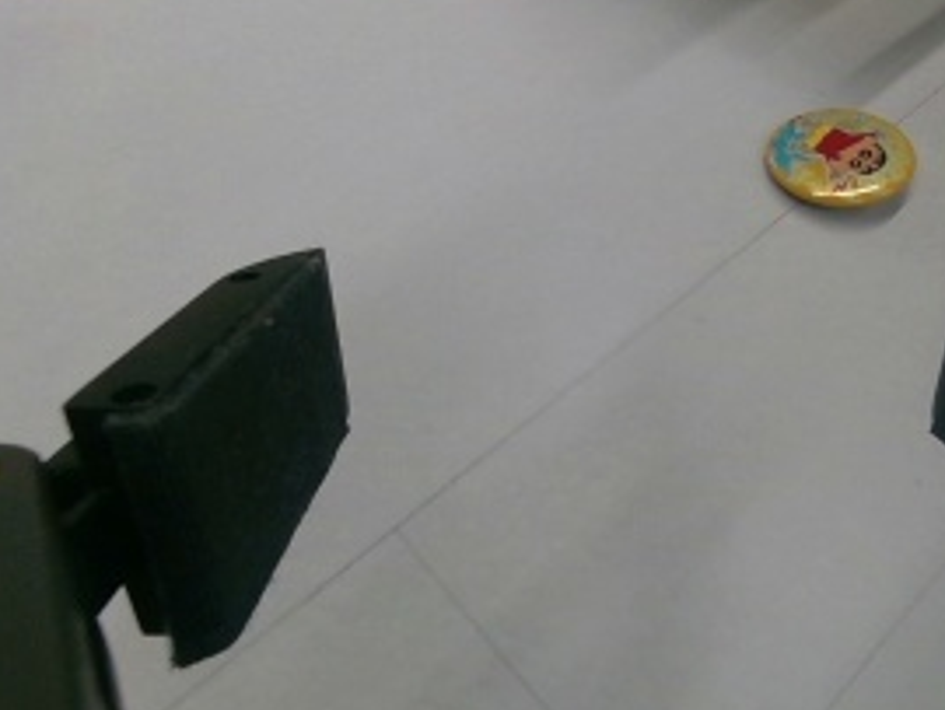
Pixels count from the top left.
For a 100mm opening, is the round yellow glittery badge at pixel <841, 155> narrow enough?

Yes.

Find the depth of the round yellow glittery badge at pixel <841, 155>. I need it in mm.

Roughly 227mm from the viewpoint.

